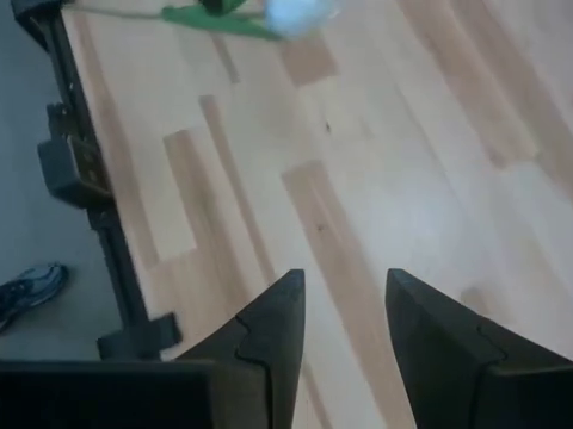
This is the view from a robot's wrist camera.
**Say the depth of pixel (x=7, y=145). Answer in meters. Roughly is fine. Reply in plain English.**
In this image, the depth of pixel (x=7, y=145) is roughly 1.32m.

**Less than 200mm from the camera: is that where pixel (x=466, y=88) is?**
No

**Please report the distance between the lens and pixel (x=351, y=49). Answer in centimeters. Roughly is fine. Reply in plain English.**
The camera sees pixel (x=351, y=49) at a depth of 37cm.

